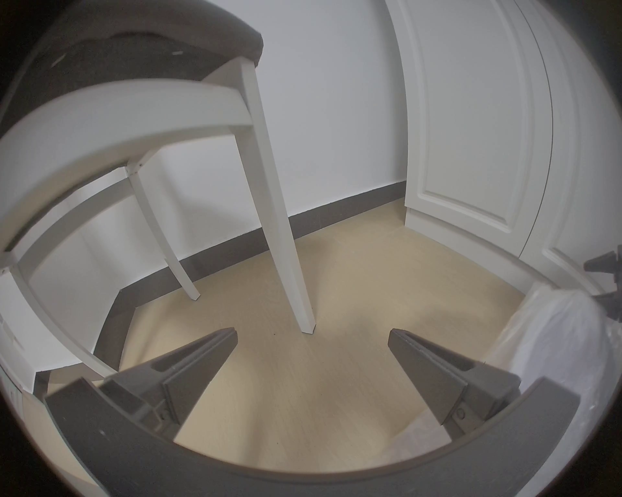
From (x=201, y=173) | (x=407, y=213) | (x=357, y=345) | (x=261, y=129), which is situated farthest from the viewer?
(x=407, y=213)

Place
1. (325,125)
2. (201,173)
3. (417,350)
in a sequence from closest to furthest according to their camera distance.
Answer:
(417,350) < (201,173) < (325,125)

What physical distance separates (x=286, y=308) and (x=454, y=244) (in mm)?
539

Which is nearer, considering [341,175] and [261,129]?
[261,129]

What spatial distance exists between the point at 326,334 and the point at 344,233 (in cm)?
39.6

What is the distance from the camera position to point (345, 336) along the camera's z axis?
0.999 ft

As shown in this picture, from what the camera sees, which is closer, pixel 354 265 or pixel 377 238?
pixel 354 265

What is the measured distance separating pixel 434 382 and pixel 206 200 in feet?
1.861

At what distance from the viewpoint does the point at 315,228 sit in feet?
2.167

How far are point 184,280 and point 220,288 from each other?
110mm

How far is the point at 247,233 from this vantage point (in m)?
0.537

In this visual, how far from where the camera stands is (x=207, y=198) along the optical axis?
43.5 cm

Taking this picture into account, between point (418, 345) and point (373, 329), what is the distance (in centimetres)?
27.7

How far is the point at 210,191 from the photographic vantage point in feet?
1.416

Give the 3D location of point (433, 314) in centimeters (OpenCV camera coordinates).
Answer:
(26.7, 14.1, 29.8)

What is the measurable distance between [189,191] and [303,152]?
37.2 cm

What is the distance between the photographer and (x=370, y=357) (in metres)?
0.262

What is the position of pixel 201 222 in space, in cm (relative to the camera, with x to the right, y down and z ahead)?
(-33.4, -8.2, 45.6)

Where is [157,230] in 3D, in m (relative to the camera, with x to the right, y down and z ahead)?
(-0.372, -0.045, 0.315)

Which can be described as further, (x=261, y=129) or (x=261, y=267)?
(x=261, y=267)

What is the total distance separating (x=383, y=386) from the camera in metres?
0.215

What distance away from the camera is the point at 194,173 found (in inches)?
15.18

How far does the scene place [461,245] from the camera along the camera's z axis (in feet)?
1.337
